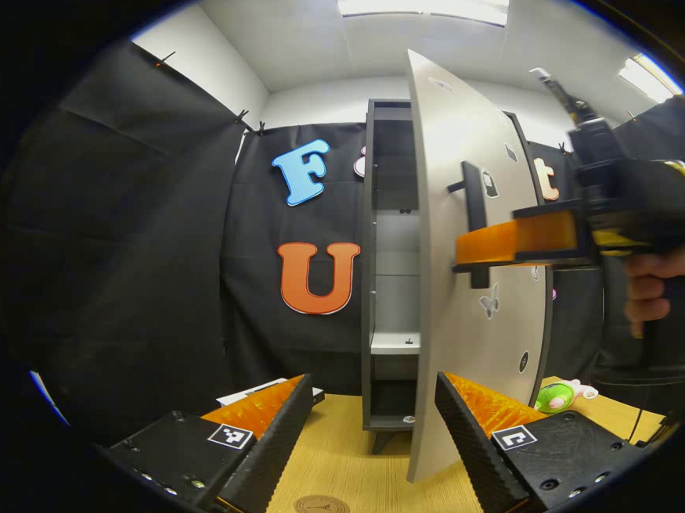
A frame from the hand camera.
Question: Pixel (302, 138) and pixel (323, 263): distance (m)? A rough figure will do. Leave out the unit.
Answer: 0.75

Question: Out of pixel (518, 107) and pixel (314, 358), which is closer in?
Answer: pixel (314, 358)

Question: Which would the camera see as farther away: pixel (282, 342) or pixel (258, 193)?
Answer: pixel (258, 193)

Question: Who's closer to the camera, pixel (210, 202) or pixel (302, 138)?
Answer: pixel (210, 202)

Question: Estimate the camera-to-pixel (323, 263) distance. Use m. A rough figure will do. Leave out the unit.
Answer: 0.91

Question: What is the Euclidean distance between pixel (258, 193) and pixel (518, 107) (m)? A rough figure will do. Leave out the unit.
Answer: 1.62

